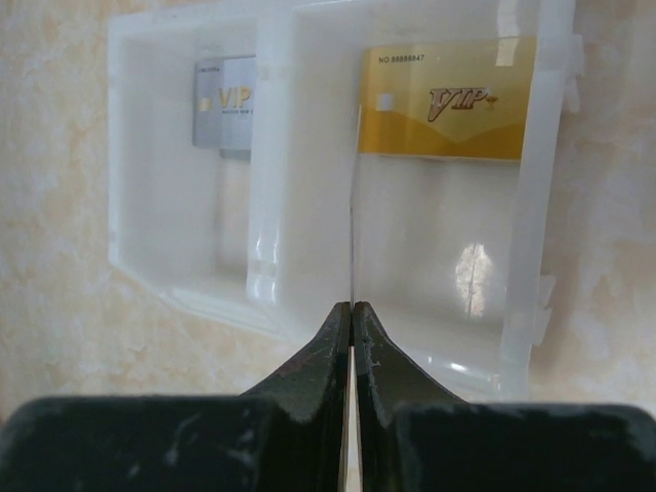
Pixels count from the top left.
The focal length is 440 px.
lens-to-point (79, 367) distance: 46.2 centimetres
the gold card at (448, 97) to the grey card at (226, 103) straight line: 14.5 centimetres
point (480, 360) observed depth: 20.9 centimetres
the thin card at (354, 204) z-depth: 25.7 centimetres
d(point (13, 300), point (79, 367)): 13.2 centimetres
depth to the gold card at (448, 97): 21.1 centimetres
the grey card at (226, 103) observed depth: 28.6 centimetres
